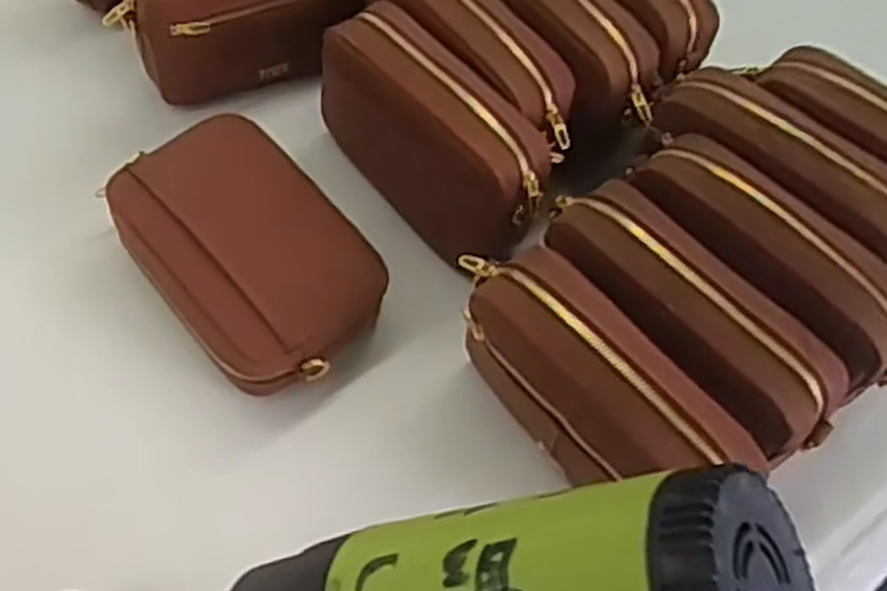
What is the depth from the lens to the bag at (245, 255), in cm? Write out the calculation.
Edge pixels: (144, 152), (328, 372)
Physical span across the line of sight ≈ 19.3 cm
Apparent span = √((328 - 144)² + (372 - 152)²) = 287 px
Focal length ≈ 900 px
Depth = focal length · physical span / apparent span = 900 · 19.3 / 287 = 60.5 cm
